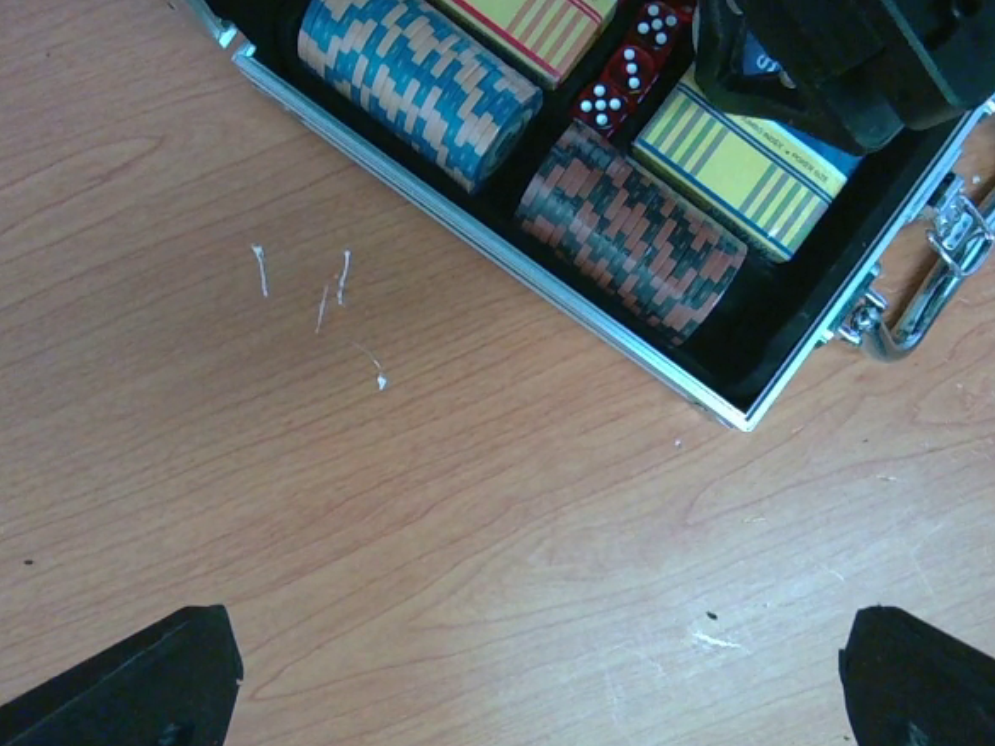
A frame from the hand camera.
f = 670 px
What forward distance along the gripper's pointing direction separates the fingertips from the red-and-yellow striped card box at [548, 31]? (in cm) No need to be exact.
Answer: 18
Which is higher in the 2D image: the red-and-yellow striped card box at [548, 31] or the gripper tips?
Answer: the red-and-yellow striped card box at [548, 31]
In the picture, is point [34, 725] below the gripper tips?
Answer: yes
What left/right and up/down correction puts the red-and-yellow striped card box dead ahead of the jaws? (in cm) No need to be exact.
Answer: right by 0, up by 9
